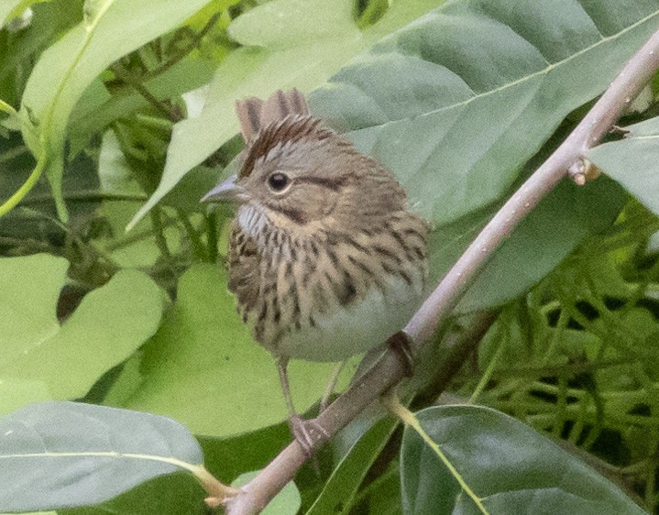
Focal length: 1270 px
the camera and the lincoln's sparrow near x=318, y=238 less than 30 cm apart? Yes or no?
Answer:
No
